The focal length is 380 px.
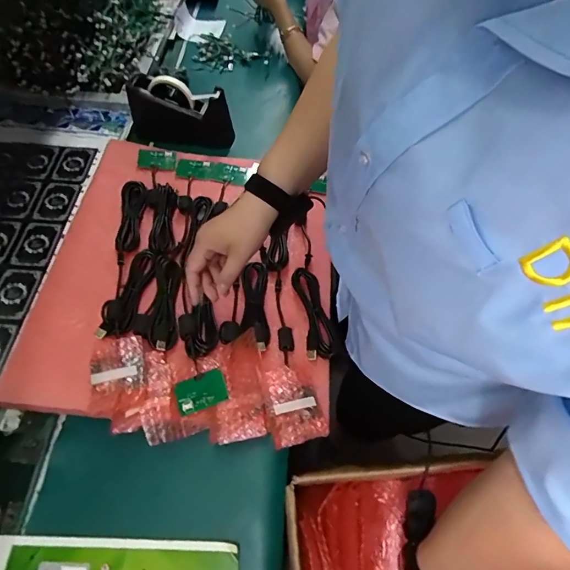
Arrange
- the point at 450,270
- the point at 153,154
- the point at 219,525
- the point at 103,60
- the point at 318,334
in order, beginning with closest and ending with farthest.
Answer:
the point at 450,270
the point at 219,525
the point at 318,334
the point at 153,154
the point at 103,60

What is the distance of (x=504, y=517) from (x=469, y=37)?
0.351m

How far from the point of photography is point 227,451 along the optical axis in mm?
499

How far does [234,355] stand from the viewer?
50.5cm

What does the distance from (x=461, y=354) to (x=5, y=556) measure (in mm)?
543

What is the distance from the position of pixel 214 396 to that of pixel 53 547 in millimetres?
243

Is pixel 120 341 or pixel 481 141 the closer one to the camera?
pixel 481 141

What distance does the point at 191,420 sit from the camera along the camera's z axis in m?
0.485

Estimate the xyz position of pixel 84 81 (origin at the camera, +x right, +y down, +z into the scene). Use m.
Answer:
(-0.431, -0.438, 0.807)

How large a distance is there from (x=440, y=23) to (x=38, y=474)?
1.991ft

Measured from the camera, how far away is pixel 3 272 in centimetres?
57.6

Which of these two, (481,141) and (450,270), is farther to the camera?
(450,270)

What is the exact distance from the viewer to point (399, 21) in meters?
0.209

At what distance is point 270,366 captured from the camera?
0.537m

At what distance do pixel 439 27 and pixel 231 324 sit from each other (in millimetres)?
434

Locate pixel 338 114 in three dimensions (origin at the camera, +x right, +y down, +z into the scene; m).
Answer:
(0.039, -0.123, 0.272)

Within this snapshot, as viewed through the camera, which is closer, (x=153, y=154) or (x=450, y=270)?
(x=450, y=270)

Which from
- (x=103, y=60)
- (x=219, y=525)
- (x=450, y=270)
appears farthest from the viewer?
(x=103, y=60)

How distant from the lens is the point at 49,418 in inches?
19.82

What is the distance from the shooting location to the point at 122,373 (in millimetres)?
490

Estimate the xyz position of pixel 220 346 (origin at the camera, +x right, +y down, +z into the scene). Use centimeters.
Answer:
(-9.1, 8.6, 52.7)

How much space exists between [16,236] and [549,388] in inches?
28.47

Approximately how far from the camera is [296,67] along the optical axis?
94.2 cm
